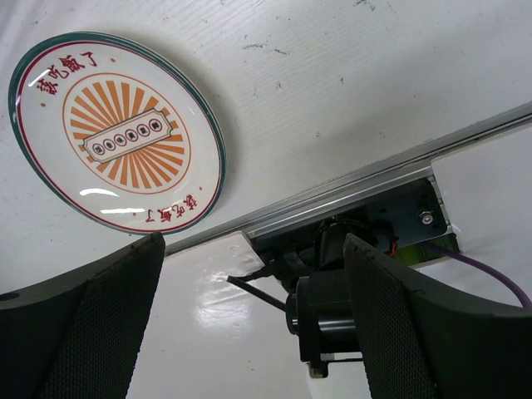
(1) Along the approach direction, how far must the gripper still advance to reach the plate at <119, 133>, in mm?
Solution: Still 164 millimeters.
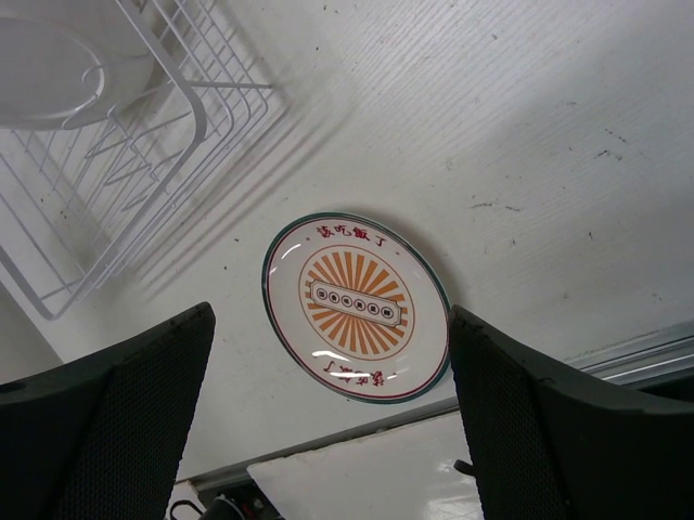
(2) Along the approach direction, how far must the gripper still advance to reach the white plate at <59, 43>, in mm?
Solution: Still 265 millimeters.
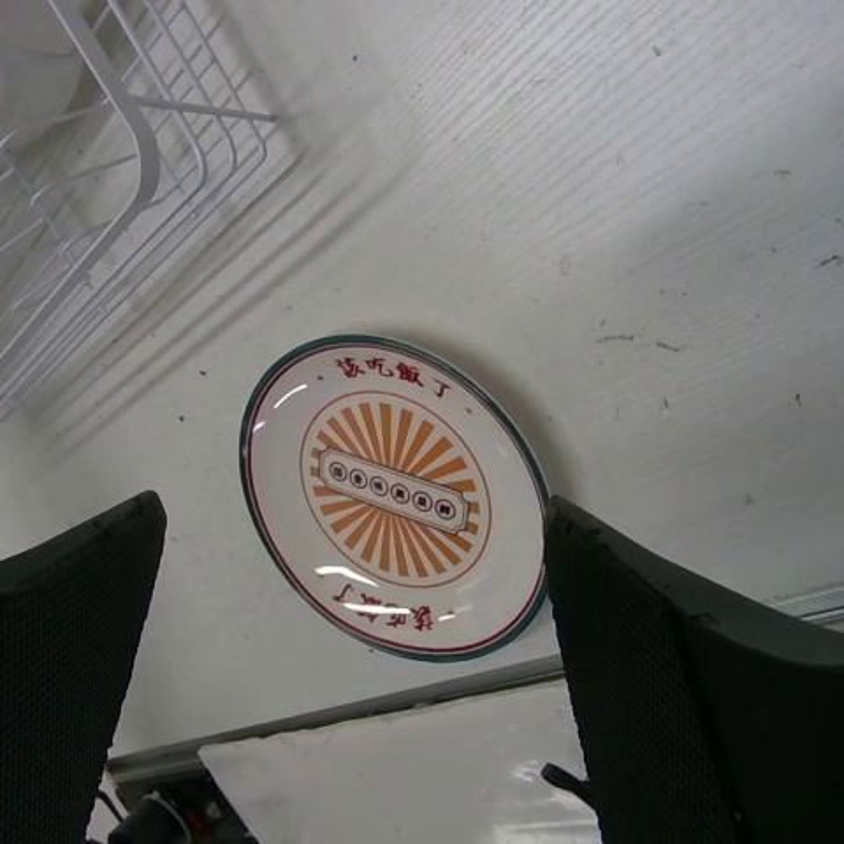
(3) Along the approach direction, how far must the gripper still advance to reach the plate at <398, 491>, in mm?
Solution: Still 139 millimeters.
